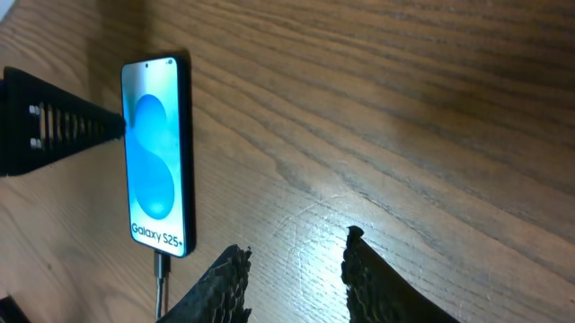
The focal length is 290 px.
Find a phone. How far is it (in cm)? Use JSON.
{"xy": [156, 97], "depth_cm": 22.2}
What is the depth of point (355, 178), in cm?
16.3
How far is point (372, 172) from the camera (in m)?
0.16
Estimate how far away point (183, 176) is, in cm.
22.0
